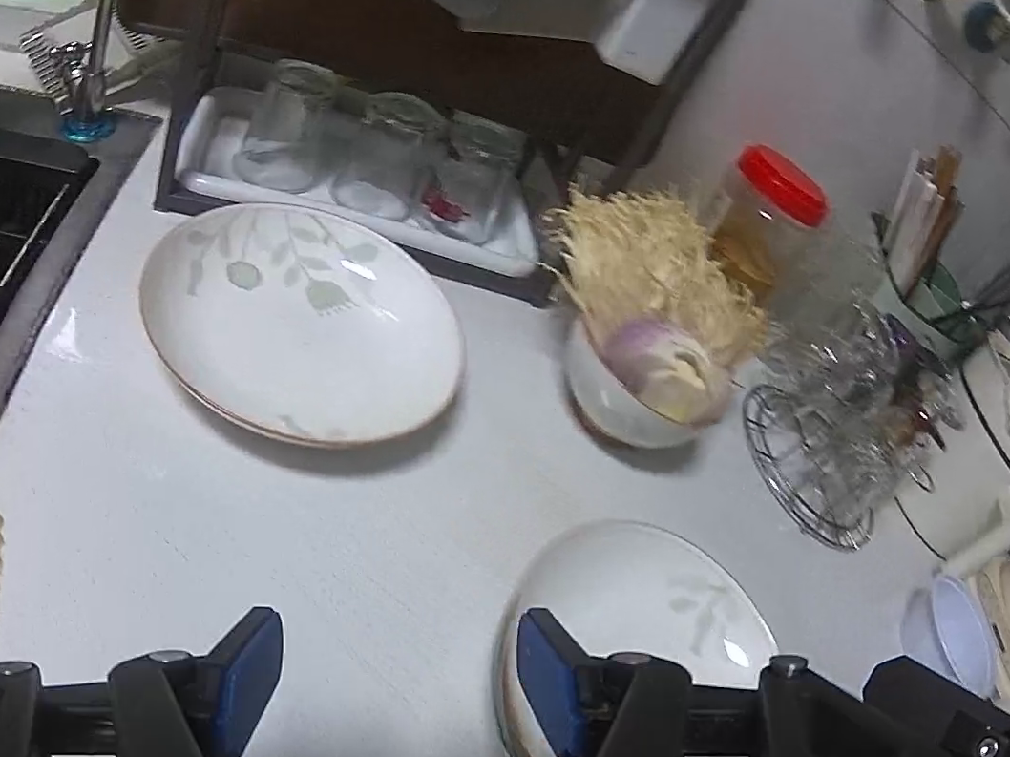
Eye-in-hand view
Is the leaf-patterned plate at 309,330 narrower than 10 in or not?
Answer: Yes.
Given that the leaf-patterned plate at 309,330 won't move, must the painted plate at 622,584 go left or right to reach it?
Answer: Left.
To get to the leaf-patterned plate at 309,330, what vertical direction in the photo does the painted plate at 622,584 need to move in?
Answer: Up.
